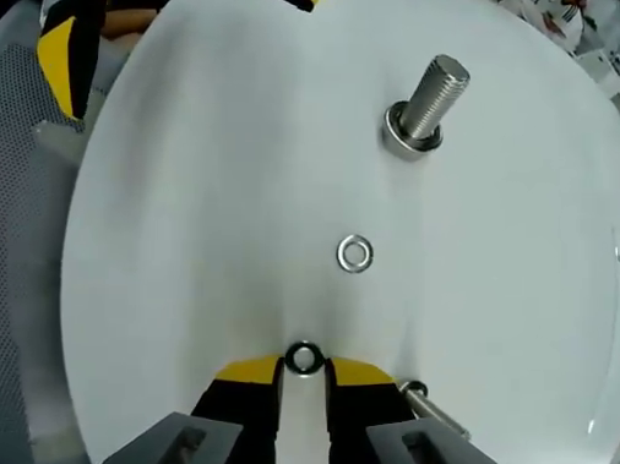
<question>Suppose another picture is butted against this photo's left edge. Is the small upright bolt at 431,409 nearer that shared border than the opposite edge?</question>
<answer>no</answer>
<question>Because of the large upright bolt at 428,107, which side of the frame is the safe lane, left or right?</question>
<answer>left</answer>
